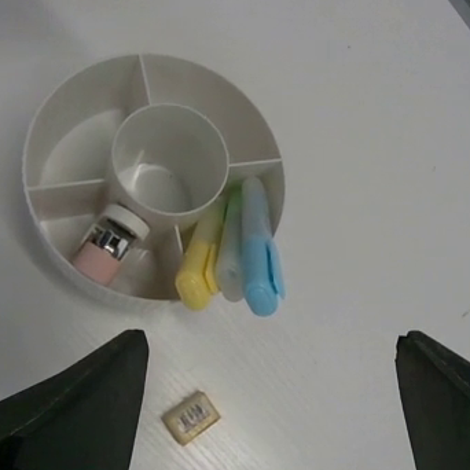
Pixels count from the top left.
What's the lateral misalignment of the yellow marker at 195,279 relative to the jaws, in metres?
Left 0.039 metres.
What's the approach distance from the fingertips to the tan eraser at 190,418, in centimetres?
8.1 centimetres.
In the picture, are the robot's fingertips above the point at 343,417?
Yes.
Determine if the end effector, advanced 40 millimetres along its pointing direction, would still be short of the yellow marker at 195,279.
Yes.
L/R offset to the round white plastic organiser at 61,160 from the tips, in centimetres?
Left 14.1 centimetres.
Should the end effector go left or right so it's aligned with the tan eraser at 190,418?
Left.
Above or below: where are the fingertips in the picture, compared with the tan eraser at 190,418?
Above.
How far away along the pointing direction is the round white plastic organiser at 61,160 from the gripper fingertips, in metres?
0.207 metres.
